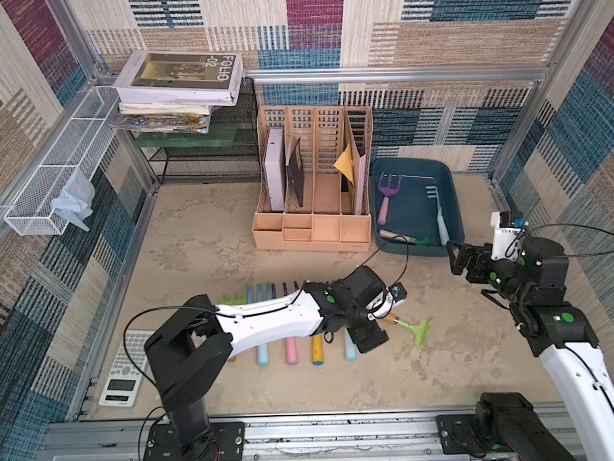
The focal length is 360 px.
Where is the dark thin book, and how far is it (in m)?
(295, 163), 1.127 m
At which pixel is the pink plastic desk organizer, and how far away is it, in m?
(330, 222), 1.025 m
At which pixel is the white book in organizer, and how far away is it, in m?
(274, 159), 0.988 m
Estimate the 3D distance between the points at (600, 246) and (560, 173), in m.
0.227
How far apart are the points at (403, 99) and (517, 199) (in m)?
0.505
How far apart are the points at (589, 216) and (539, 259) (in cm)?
45.4
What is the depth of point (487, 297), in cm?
66.3
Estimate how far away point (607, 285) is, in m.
0.816
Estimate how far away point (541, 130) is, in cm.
103.4
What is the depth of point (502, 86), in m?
1.025
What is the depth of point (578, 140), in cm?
89.4
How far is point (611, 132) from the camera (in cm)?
79.3
